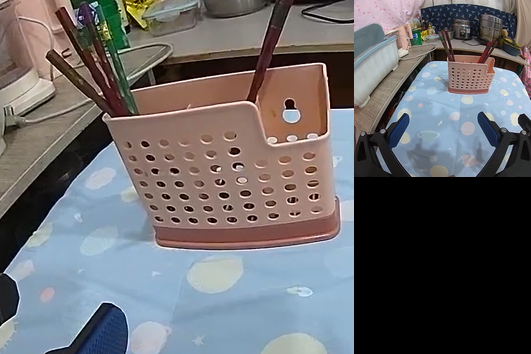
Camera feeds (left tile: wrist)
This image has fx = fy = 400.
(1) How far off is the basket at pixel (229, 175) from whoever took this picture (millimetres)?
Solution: Approx. 326 millimetres
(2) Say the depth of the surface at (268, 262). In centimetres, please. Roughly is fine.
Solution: Approx. 34 centimetres
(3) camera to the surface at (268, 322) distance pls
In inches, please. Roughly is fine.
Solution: Approx. 11 inches
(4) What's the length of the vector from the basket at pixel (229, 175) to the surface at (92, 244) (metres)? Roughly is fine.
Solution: Approx. 0.20 metres
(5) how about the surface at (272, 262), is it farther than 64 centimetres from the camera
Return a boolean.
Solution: False
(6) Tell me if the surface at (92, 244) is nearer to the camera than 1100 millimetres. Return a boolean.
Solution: True
